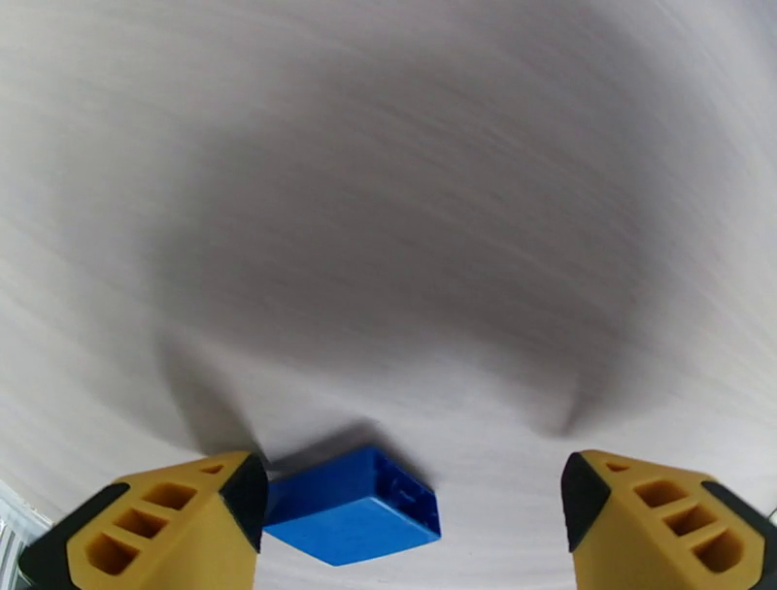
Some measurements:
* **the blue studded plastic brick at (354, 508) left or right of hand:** left
